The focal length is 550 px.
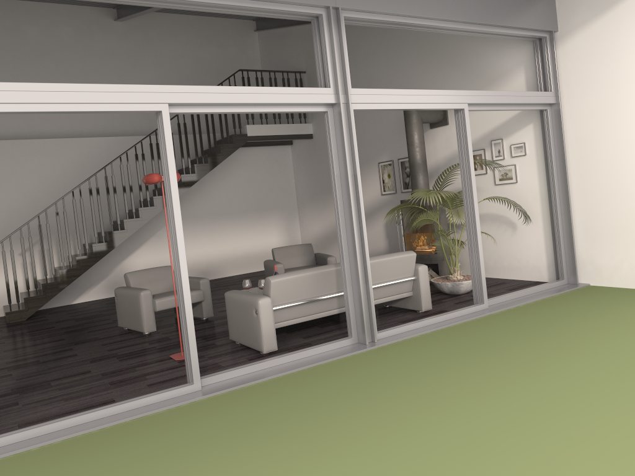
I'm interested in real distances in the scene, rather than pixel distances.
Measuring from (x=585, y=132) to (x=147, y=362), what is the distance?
5465 mm

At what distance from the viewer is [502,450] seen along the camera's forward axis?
2792 millimetres

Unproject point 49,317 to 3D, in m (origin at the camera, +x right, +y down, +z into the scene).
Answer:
(-4.22, 1.59, 8.67)

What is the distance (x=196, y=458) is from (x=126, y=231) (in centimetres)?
703

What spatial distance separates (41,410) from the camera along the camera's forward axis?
4.20m

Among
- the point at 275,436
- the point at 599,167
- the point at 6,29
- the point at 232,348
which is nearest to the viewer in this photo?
the point at 275,436

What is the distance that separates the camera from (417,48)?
8.64m

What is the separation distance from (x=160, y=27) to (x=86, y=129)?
2804 mm

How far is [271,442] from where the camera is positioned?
3.19 metres

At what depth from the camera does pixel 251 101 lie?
450 centimetres

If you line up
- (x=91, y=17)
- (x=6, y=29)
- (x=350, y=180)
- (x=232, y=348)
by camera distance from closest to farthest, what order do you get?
(x=350, y=180) → (x=232, y=348) → (x=6, y=29) → (x=91, y=17)

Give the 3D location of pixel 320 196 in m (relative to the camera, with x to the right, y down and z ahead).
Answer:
(0.07, -0.43, 11.54)

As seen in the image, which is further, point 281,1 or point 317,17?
point 317,17

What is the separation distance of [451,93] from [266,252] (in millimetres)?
7083

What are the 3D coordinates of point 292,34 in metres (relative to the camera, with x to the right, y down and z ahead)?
(-0.54, -3.92, 11.81)

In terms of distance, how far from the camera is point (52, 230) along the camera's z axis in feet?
32.2

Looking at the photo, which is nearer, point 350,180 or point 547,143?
point 350,180

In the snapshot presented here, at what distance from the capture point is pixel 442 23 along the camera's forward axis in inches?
223

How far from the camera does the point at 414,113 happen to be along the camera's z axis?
26.3ft

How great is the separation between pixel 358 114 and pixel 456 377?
692 centimetres

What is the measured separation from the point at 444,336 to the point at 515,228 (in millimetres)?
2967

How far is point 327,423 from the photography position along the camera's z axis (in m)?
3.37

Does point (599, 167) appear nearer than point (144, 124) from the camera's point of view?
Yes
